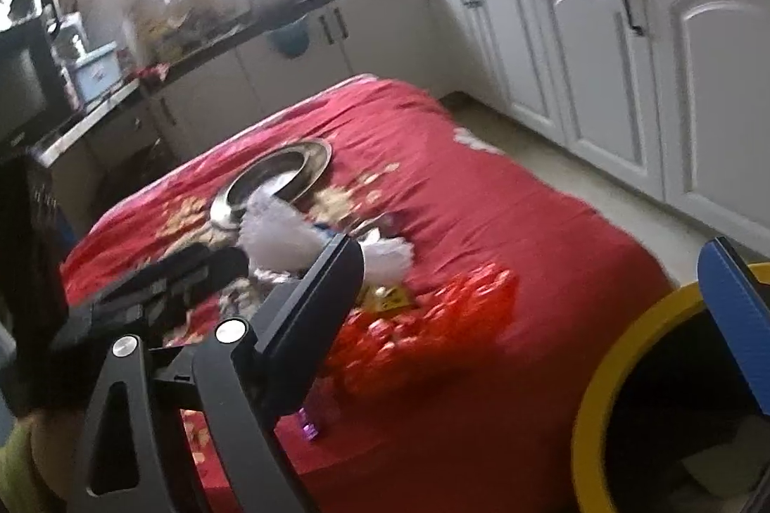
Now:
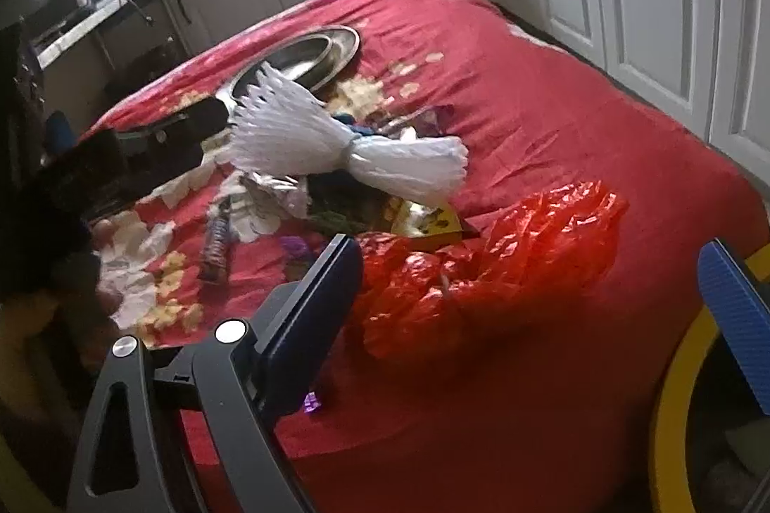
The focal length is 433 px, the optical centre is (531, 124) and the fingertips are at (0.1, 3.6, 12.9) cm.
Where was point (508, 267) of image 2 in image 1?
[437, 327]
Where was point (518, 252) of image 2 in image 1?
[443, 317]
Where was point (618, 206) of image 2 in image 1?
[509, 281]
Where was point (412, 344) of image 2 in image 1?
[376, 380]
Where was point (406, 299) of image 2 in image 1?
[370, 350]
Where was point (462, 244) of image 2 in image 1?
[408, 313]
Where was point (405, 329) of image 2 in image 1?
[370, 370]
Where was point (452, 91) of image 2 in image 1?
[406, 196]
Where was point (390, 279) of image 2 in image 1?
[359, 338]
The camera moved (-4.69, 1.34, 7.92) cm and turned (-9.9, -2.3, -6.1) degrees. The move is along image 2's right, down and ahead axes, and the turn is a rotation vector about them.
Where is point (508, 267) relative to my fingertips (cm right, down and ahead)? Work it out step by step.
Same point in image 1: (437, 327)
Lens distortion: too large to triangulate
Depth ≈ 17.0 cm
Right of the camera ≈ -0.9 cm
Down from the camera ≈ 5.9 cm
From the fingertips = (right, down, depth) - fingertips = (-0.9, 5.9, 17.0) - (0.1, 3.6, 12.9) = (-1.0, 2.3, 4.1) cm
Between the fingers? no
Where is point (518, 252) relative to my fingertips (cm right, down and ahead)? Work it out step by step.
Same point in image 1: (443, 317)
Lens distortion: too large to triangulate
Depth ≈ 17.3 cm
Right of the camera ≈ -0.5 cm
Down from the camera ≈ 5.3 cm
From the fingertips = (right, down, depth) - fingertips = (-0.5, 5.3, 17.3) - (0.1, 3.6, 12.9) = (-0.6, 1.7, 4.4) cm
Between the fingers? no
